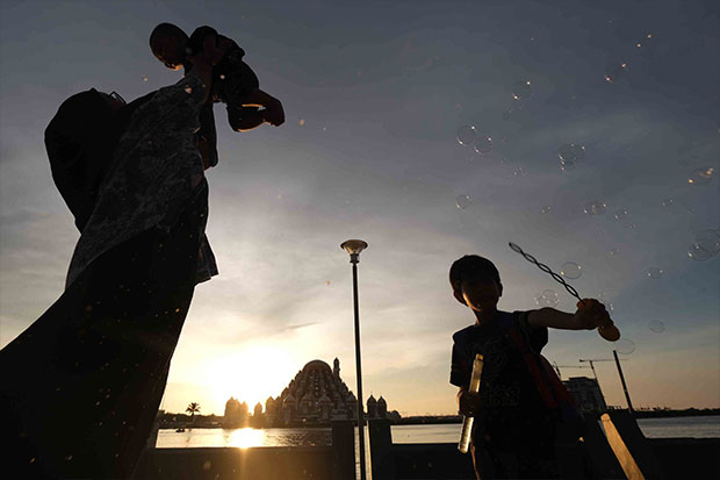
Let me know the depth of the child's t-shirt. [centimetres] Return JSON.
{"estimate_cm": 130.2}

Distance of the bubble wand @ <602, 330> from the lens? [centimetres] Return JSON.
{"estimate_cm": 110.2}

Need the camera-distance difference: the point at <107, 164> minus the point at <83, 377>. [centimetres] Return JSON.
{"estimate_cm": 20.6}

